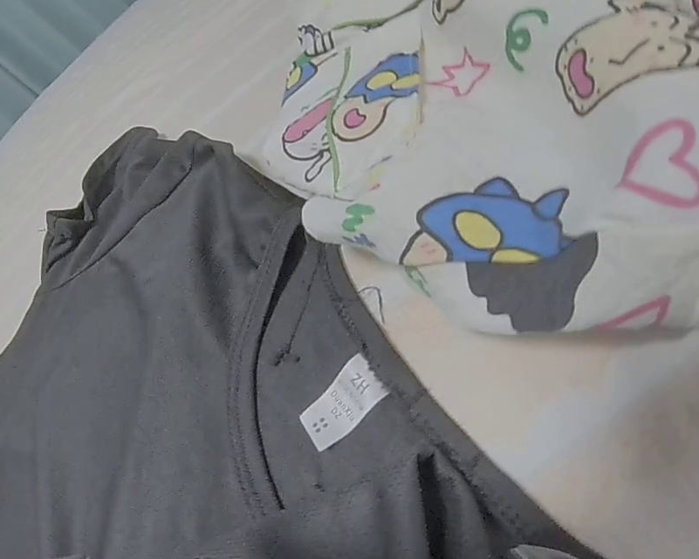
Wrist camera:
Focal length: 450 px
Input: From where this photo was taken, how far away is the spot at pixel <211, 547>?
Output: Roughly 0.129 meters from the viewpoint.
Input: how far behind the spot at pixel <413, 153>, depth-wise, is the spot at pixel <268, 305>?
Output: Looks like 0.046 meters.
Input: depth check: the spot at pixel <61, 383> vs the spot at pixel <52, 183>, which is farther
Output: It would be the spot at pixel <52, 183>.
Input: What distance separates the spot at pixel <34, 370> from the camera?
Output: That's 0.254 meters.
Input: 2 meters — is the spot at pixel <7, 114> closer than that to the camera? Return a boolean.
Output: True
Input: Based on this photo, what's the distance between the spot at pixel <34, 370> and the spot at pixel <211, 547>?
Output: ~0.210 meters
